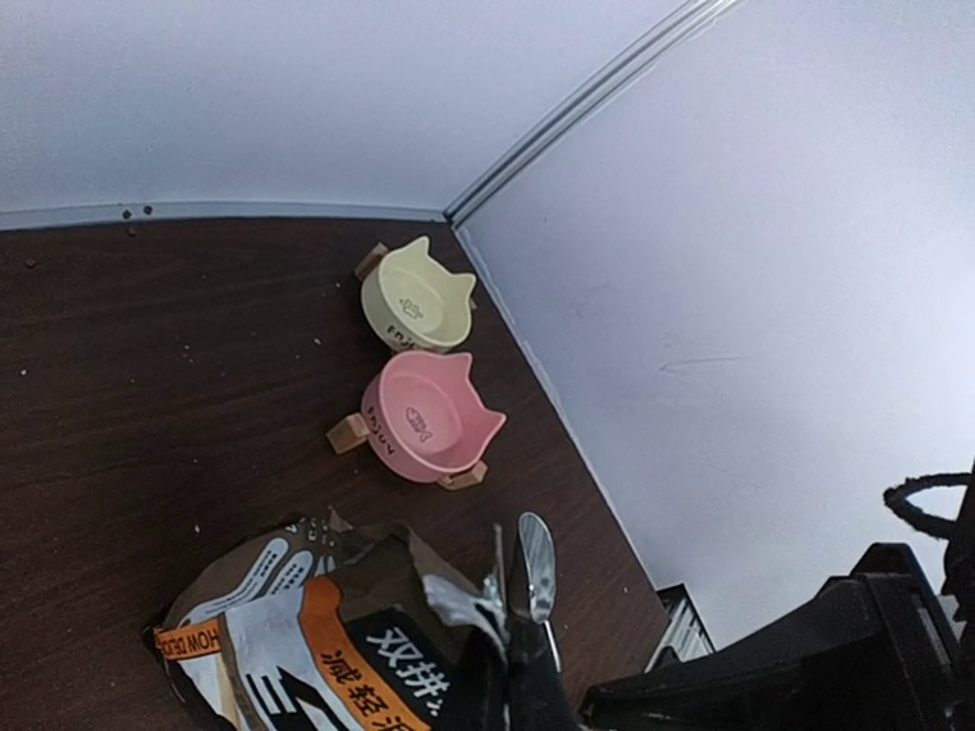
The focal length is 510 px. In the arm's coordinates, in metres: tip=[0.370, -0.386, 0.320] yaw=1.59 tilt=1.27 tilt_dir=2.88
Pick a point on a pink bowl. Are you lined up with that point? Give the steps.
Pink bowl: pixel (431, 425)
Spot straight below the gripper: (196, 683)
Gap right in the picture ≈ 0.151 m
Gap up in the picture ≈ 0.289 m
Picture right, in the arm's axes = (cos(yaw), sin(yaw)) = (cos(1.59), sin(1.59)) = (-0.019, 1.000)
Picture up, in the arm's axes = (-sin(yaw), cos(yaw)) = (-1.000, -0.019)
Move = gap right × picture right + gap up × picture up = 0.151 × (-0.019, 1.000) + 0.289 × (-1.000, -0.019) = (-0.292, 0.146) m
Target = tip + move = (0.370, -0.386) + (-0.292, 0.146) = (0.078, -0.240) m
Distance to move = √((-0.292)² + 0.146²) = 0.326 m
Lined up (within 0.02 m)? 0.326 ≥ 0.02, so no
